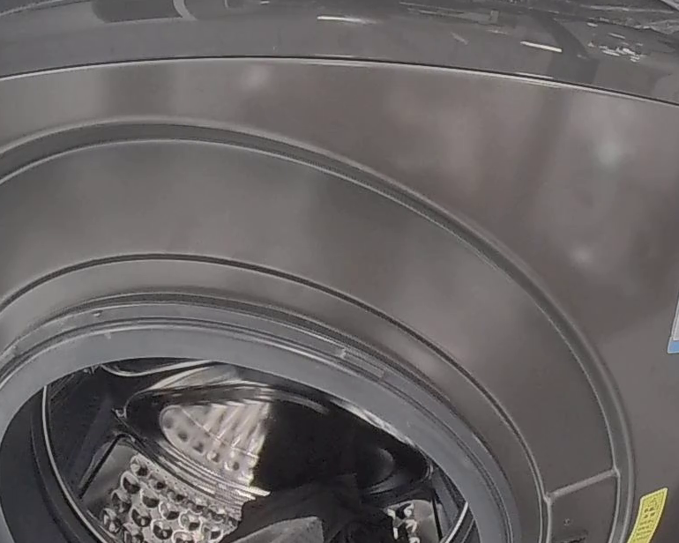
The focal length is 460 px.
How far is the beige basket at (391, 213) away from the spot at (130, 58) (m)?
There isn't a beige basket in this view.
Give the depth of the drum at (210, 481) relative to the camera. (Unit: m)
I'd estimate 0.574 metres.
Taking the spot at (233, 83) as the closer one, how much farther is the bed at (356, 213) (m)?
This image doesn't seem to have a bed in it.
